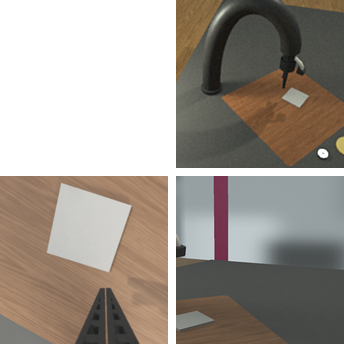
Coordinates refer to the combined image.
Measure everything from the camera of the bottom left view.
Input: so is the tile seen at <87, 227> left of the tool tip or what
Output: yes
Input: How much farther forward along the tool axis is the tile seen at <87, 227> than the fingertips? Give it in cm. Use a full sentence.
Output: Only counting the approach direction, the tile seen at <87, 227> is forward of the fingertip plane by 5.9 centimeters.
